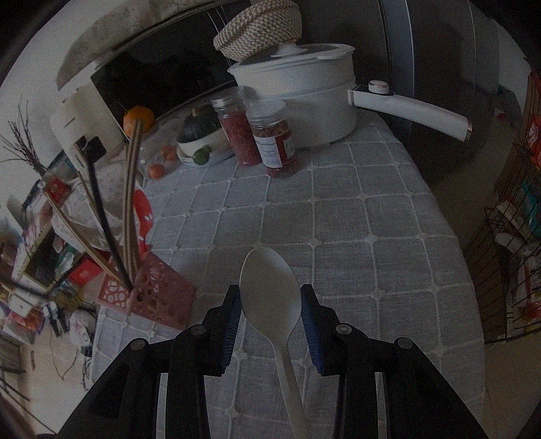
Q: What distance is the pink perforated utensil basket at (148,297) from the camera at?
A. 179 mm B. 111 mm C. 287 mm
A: A.
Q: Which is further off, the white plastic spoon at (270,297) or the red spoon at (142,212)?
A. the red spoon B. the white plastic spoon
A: A.
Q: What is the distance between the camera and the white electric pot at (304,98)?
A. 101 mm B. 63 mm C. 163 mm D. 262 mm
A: D.
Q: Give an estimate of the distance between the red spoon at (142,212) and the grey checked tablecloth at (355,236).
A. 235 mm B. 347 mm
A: A.
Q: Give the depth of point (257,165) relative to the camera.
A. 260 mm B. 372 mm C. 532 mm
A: B.
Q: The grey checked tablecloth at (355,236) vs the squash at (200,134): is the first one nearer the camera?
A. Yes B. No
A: A.
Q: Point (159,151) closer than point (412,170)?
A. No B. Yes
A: A.
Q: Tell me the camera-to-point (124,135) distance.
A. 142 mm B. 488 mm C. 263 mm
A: B.
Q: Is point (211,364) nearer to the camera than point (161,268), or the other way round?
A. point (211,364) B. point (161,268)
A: A.
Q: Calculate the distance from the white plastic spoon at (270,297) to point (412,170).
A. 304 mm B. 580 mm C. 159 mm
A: A.
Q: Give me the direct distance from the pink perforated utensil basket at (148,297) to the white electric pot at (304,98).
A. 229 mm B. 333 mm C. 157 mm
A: B.
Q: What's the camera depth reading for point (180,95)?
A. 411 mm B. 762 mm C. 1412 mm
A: A.
